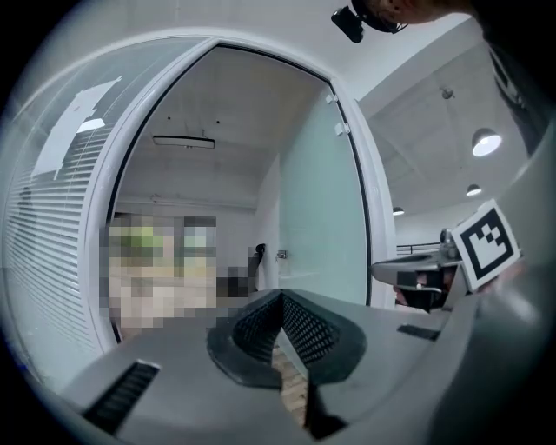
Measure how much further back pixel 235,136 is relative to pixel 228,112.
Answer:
56 centimeters
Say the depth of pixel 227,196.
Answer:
328 centimeters
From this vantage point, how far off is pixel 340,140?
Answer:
67 centimeters
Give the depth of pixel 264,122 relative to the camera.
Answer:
215 centimeters
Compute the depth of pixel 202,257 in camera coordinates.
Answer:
326 centimeters
